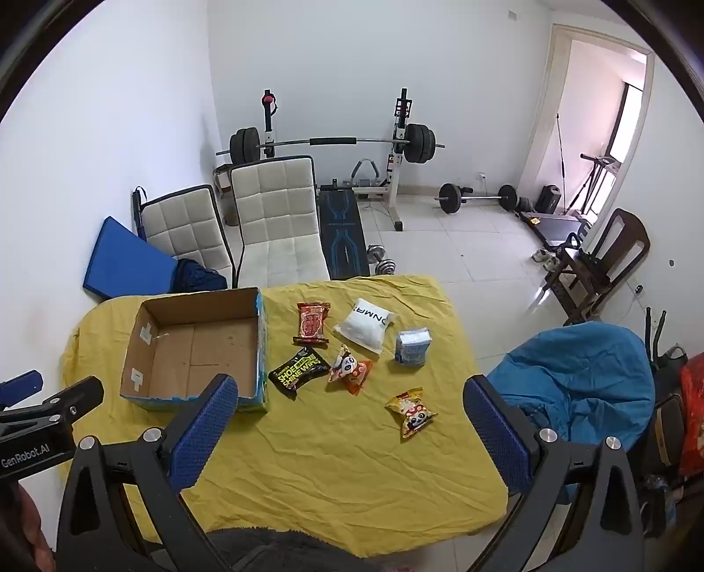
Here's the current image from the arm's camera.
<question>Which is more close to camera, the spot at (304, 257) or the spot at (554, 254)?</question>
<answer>The spot at (304, 257).</answer>
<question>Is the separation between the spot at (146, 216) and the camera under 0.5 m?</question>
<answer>No.</answer>
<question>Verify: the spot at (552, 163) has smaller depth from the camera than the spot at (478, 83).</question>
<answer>No.</answer>
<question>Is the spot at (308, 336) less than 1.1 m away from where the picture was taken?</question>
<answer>Yes.</answer>
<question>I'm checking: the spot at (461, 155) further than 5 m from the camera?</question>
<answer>No.</answer>
